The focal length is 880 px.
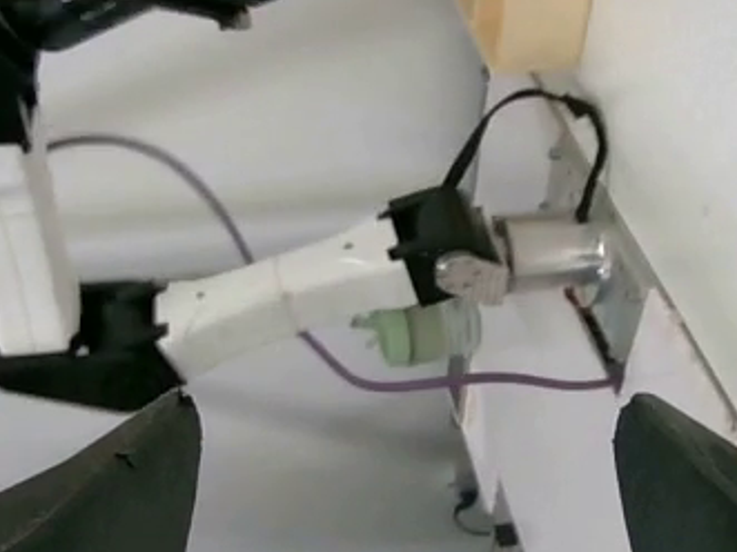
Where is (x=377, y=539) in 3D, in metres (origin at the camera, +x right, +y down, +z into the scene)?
(0.019, 0.511, 1.694)

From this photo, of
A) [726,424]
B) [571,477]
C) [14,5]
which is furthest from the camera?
[571,477]

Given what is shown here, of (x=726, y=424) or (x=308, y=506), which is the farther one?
(x=308, y=506)

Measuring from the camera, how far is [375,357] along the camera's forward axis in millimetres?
1364

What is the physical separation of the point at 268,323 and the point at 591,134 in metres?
0.297

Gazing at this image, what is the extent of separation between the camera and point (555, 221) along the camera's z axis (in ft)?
2.264

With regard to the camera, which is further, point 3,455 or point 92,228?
point 3,455

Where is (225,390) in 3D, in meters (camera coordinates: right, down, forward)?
(-0.216, 0.176, 1.360)

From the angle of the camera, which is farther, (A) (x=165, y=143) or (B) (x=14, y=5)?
(A) (x=165, y=143)

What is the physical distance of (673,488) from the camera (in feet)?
0.373

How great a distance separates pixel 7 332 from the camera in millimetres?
603

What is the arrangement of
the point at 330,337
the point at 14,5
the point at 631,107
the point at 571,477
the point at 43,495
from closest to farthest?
the point at 43,495 < the point at 14,5 < the point at 631,107 < the point at 571,477 < the point at 330,337

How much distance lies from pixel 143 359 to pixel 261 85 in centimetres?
43.9

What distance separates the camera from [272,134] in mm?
1024

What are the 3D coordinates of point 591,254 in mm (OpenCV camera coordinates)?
(175, -16, 677)

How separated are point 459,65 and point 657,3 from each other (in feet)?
1.474

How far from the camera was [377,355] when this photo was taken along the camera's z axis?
4.464 ft

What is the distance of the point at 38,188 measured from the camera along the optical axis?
0.553 m

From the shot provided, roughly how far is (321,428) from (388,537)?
14.43 inches

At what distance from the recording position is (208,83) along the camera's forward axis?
0.967m

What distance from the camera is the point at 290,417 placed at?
142.7 cm

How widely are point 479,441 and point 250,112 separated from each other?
0.527 metres

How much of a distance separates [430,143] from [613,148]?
16.83 inches
